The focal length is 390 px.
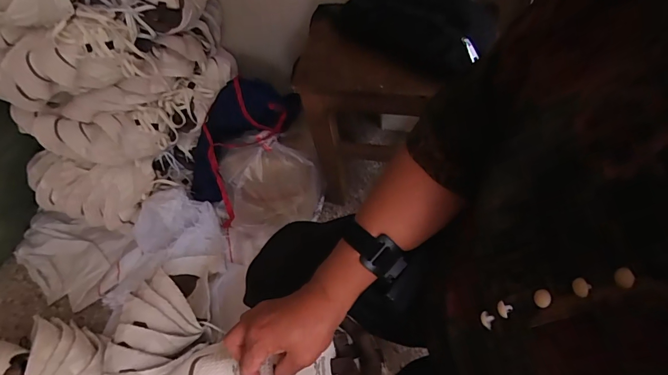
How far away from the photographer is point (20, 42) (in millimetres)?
657

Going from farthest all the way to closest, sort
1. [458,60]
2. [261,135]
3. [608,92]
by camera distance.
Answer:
[261,135] > [458,60] > [608,92]

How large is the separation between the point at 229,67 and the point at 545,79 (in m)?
0.857

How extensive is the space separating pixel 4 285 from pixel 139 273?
0.431m

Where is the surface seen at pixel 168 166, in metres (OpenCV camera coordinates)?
(-0.409, -0.053, 0.961)

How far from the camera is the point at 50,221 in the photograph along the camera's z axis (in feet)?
3.421

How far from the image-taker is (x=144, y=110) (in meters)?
0.838

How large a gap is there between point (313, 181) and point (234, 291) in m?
0.309

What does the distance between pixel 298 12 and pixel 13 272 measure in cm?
100.8

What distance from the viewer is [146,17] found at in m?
0.746

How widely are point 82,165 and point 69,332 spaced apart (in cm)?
36.1

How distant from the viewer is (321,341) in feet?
1.187

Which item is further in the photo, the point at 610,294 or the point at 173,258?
the point at 173,258

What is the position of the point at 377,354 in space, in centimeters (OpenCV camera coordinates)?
(4.6, 17.6, 40.9)

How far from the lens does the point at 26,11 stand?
633mm

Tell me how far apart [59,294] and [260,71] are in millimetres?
777

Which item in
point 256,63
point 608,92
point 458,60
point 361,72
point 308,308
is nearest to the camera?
point 608,92

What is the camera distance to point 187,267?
0.904 m

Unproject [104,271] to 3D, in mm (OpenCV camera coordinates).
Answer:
(-584, 214, 989)

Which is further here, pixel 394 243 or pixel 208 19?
pixel 208 19

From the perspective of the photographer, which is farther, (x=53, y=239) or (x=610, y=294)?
(x=53, y=239)

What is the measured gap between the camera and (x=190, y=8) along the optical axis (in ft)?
2.511

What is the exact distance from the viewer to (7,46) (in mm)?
684
